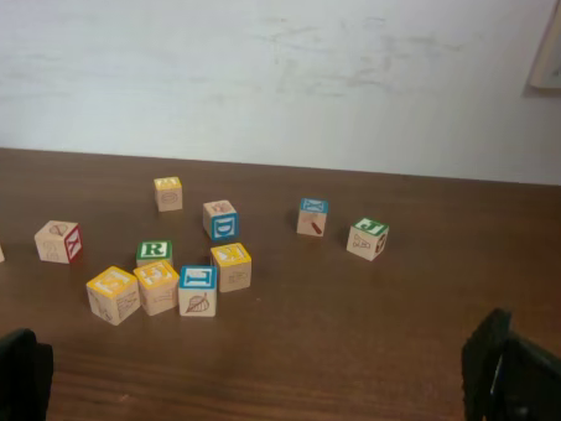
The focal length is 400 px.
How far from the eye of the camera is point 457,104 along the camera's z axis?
1.961 feet

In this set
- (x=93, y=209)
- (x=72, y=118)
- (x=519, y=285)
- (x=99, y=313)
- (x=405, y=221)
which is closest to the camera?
(x=99, y=313)

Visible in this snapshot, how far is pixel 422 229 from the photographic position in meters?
0.504

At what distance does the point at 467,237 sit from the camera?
0.495 m

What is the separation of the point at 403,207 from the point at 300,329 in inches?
10.86

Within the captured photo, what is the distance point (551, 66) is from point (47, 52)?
2.293 ft

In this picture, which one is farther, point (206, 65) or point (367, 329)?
point (206, 65)

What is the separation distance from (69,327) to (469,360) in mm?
310

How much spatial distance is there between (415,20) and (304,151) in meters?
0.229

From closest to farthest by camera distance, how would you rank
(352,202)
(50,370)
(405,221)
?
(50,370), (405,221), (352,202)

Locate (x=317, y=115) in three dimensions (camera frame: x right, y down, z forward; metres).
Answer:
(0.053, -0.140, 0.603)

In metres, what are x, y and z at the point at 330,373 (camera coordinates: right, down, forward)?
(0.036, 0.120, 0.303)

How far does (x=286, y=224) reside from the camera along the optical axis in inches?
19.10

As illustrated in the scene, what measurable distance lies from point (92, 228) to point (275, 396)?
28.6cm

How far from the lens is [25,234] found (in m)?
0.418

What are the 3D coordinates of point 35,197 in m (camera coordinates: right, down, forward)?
(-0.318, -0.017, 0.490)

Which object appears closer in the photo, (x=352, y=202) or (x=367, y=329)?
(x=367, y=329)

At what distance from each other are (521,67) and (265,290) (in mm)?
475

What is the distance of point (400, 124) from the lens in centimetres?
61.1

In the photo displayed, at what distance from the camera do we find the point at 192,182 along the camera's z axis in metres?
0.564

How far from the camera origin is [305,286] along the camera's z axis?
1.272 feet

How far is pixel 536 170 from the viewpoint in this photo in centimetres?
64.9

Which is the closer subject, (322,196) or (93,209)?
(93,209)
